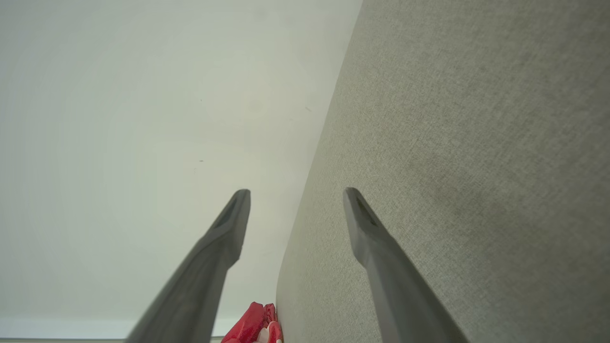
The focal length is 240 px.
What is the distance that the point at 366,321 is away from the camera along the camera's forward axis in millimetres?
221

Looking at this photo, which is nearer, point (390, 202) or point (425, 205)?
point (425, 205)

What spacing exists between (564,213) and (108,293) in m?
1.15

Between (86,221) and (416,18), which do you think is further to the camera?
(86,221)

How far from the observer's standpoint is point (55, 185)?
62.3 cm

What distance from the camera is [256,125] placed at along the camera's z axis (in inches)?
23.08

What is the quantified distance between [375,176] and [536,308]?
14.2cm

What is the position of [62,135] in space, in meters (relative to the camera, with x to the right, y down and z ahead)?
(-0.596, -0.134, 0.546)

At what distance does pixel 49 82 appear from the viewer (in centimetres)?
46.8

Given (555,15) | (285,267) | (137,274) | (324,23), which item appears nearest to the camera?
(555,15)

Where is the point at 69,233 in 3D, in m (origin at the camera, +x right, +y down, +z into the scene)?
(-0.770, 0.140, 0.728)

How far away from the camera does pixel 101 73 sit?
476 millimetres

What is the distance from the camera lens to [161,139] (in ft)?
1.92

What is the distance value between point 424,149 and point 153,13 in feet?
1.81

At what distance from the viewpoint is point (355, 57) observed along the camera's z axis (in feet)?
0.99

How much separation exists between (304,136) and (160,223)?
1.770ft

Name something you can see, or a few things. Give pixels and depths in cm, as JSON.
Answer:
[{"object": "garment", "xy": [255, 326], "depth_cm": 60.2}]

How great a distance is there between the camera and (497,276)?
11.7cm
